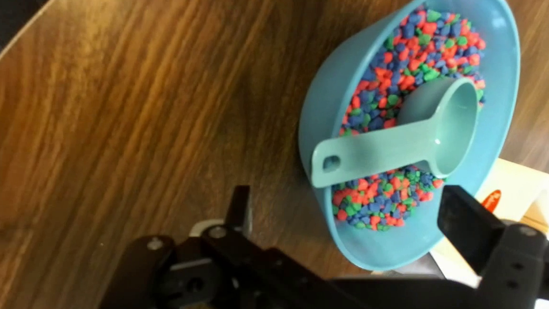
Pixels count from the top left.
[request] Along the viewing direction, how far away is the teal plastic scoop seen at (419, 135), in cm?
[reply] About 18.6 cm
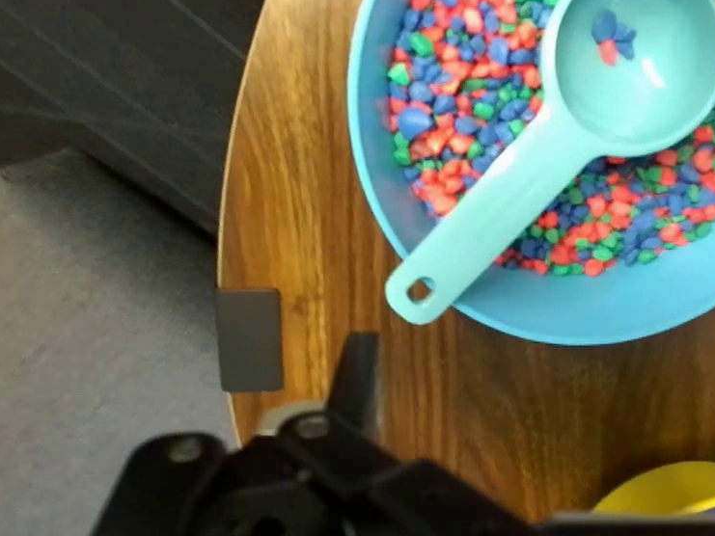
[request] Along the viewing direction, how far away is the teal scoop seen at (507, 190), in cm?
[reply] About 23.0 cm
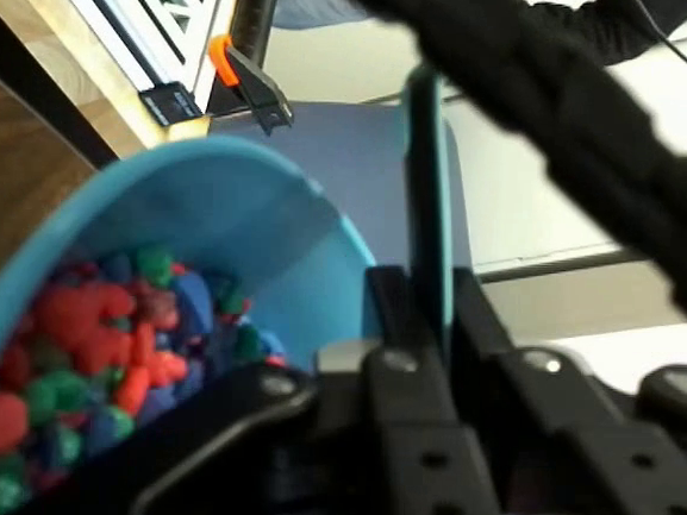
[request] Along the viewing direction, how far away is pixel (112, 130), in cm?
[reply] About 63.3 cm
